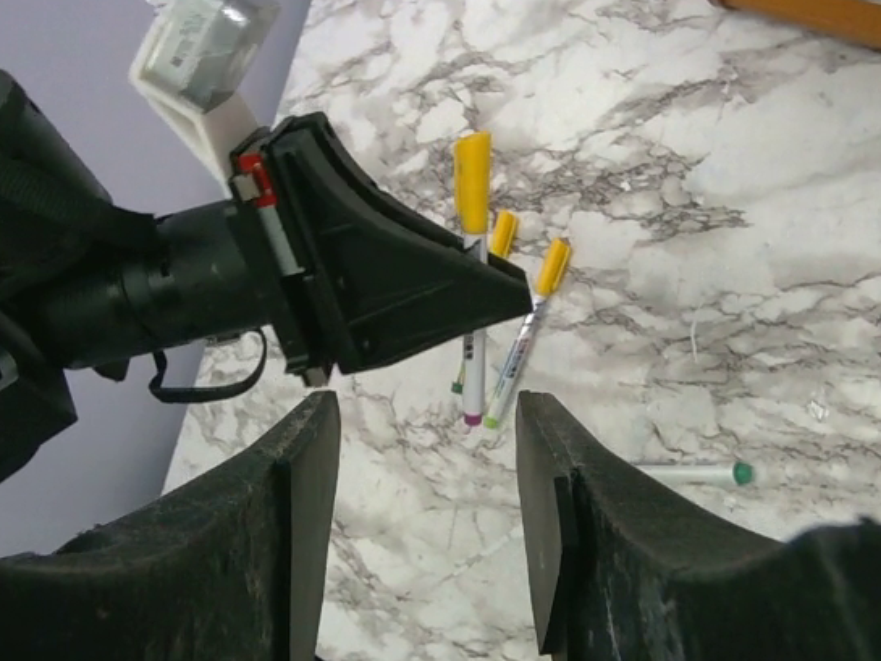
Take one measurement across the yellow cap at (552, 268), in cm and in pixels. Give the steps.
True size ≈ 4.2 cm
Endpoints: (542, 296), (563, 240)
Size in pixels = √((563 - 542)² + (296 - 240)²) = 60 px
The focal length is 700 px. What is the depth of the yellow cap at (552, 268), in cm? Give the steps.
Distance = focal length · true size / size in pixels = 700 · 4.2 / 60 = 49.0 cm
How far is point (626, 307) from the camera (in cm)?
45.5
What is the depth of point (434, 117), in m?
0.617
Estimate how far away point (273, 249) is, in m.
0.267
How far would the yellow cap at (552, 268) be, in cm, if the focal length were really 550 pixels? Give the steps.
Distance = focal length · true size / size in pixels = 550 · 4.2 / 60 = 38.5 cm
